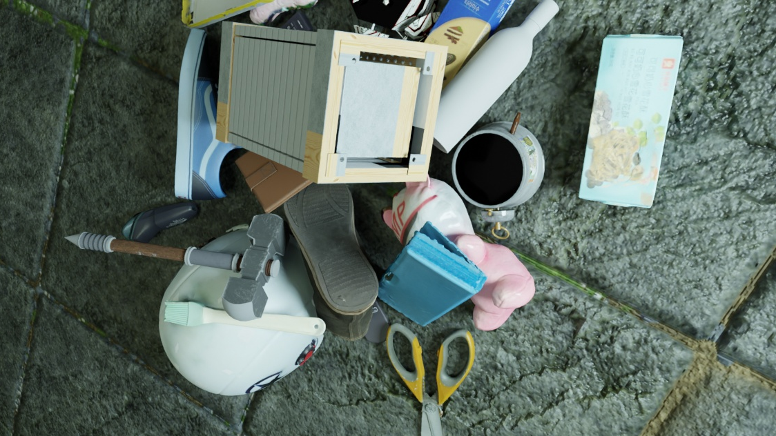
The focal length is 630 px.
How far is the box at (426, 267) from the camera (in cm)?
75.0
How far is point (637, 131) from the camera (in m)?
0.649
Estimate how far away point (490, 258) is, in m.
0.726
